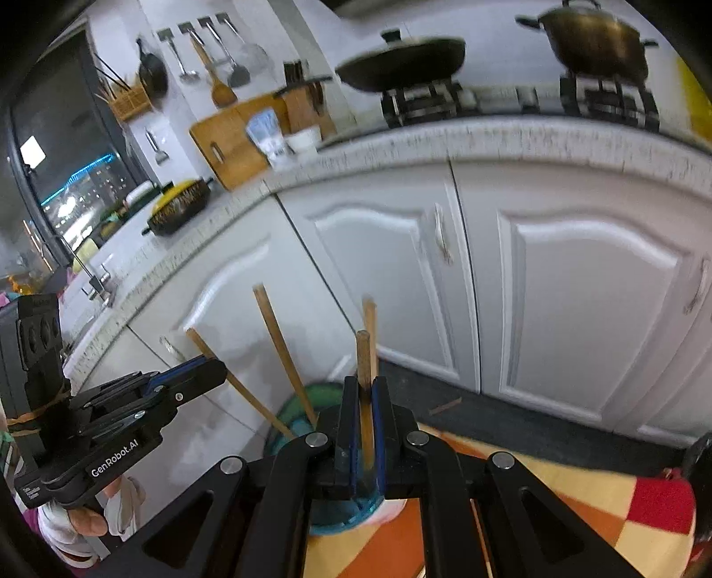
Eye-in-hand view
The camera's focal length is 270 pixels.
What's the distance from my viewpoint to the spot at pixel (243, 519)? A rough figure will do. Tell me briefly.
The spot at pixel (243, 519) has a depth from the camera of 0.06 m.
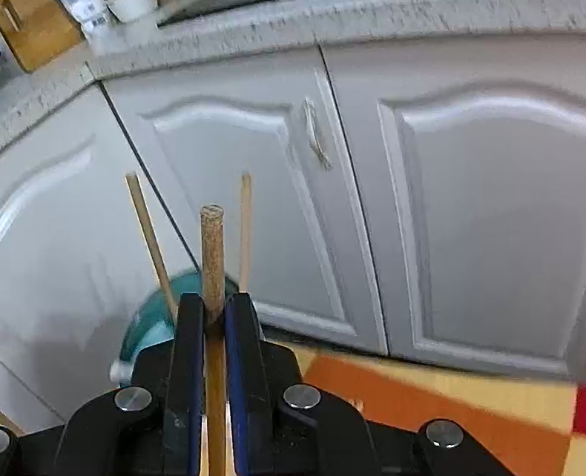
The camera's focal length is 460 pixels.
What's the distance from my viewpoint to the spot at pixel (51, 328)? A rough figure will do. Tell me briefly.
The spot at pixel (51, 328) has a depth from the camera of 0.74 m.
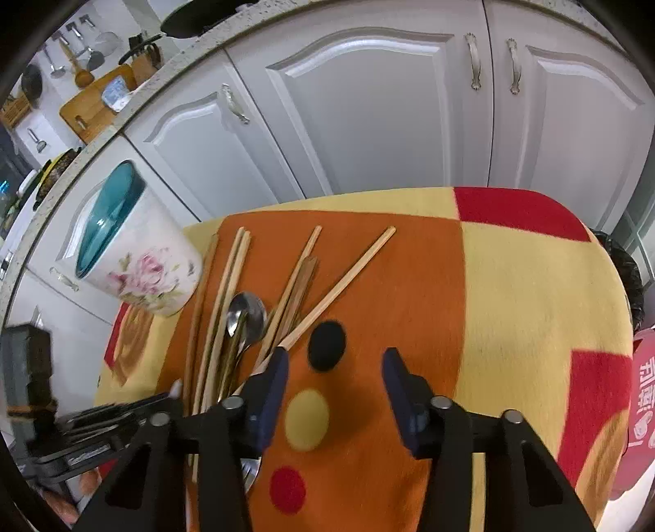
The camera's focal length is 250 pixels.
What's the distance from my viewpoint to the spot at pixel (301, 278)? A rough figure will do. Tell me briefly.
The spot at pixel (301, 278) has a depth from the camera of 0.20 m.
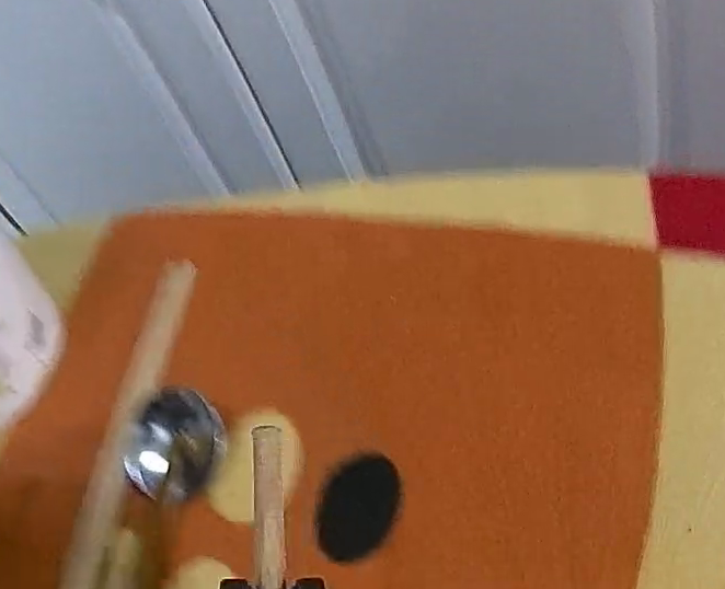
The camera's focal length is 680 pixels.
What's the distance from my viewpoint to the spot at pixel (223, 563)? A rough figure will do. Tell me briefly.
The spot at pixel (223, 563) has a depth from the camera of 0.20 m.
